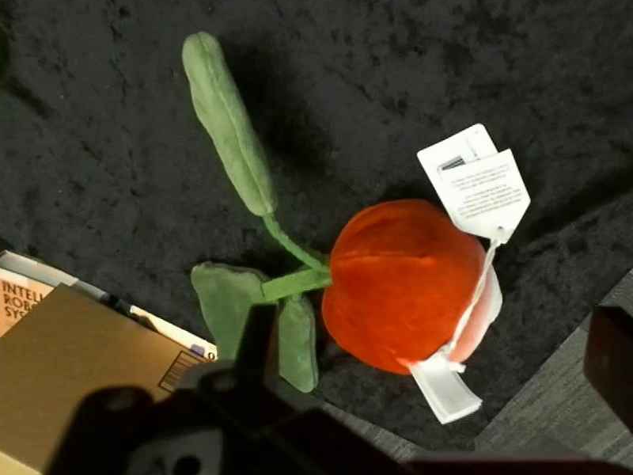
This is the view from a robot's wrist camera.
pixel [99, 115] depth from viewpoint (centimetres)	31.5
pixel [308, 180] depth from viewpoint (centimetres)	30.1
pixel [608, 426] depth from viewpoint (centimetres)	144.0
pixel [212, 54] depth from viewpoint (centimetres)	22.7
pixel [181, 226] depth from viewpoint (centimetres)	33.8
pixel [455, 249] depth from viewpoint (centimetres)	24.5
